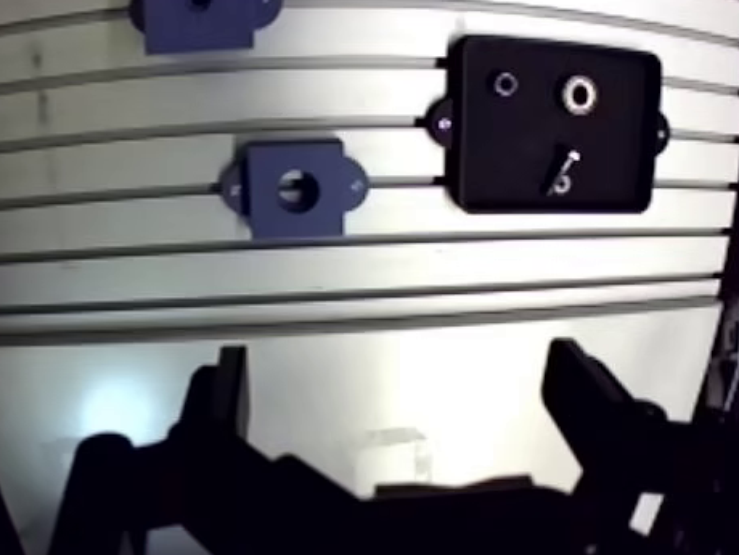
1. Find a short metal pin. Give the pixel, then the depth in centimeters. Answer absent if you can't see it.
column 563, row 171, 52.0 cm
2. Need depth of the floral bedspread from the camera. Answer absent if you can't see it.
absent
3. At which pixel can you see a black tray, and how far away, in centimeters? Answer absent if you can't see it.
column 614, row 137, 52.8 cm
